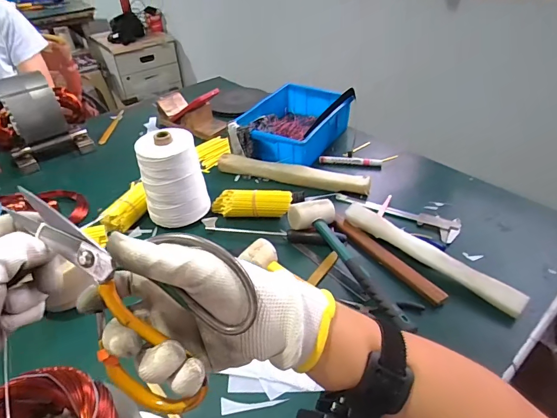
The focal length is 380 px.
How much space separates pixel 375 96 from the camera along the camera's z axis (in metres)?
1.658

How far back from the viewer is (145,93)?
8.598ft

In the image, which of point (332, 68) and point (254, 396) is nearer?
point (254, 396)

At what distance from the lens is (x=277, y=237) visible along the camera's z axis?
688 millimetres

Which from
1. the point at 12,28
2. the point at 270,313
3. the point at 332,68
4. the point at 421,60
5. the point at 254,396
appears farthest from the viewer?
the point at 332,68

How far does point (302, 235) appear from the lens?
0.679 meters

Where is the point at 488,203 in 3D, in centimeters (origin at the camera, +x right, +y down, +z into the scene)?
(41.5, -1.0, 75.9)

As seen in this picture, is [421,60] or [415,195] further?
[421,60]

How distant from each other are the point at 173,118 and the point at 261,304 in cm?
91.1

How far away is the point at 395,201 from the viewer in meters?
0.775

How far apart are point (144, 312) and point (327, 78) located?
1895 mm

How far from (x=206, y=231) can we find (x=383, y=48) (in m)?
1.264

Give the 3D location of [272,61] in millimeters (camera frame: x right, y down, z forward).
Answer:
(-37, -886, 2270)

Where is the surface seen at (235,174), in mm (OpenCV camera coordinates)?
(-98, -79, 867)

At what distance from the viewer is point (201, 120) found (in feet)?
3.368

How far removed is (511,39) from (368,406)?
0.988 meters

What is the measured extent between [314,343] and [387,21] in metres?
1.536

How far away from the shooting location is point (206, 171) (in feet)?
2.929

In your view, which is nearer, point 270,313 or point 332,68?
point 270,313

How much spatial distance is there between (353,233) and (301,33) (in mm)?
1635

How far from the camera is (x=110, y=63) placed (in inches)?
97.78

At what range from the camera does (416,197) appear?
777 millimetres

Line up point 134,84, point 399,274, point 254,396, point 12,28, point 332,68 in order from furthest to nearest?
point 134,84 → point 332,68 → point 12,28 → point 399,274 → point 254,396
